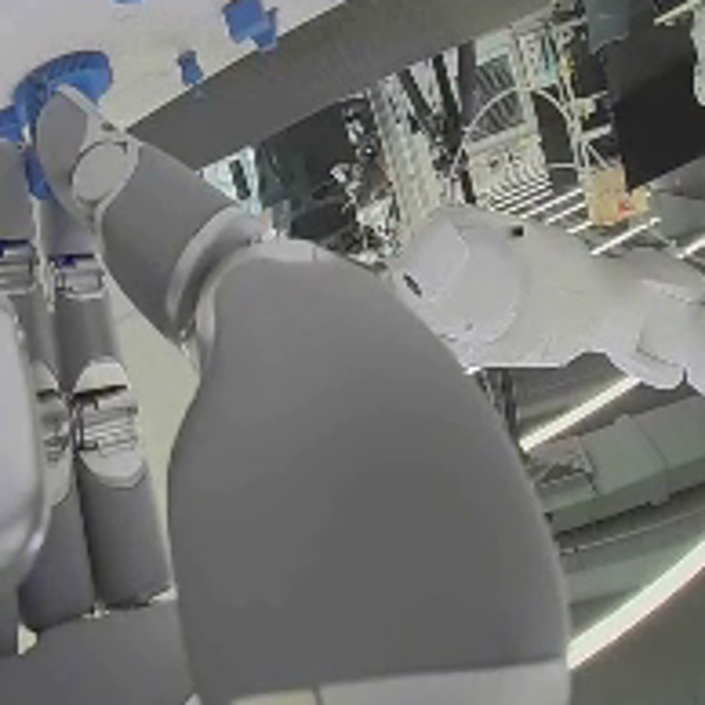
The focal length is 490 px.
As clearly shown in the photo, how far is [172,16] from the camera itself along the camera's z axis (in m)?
0.233

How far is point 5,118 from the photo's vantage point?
230 millimetres

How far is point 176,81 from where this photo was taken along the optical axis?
0.337m

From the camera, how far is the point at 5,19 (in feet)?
0.505

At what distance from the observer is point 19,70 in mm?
202
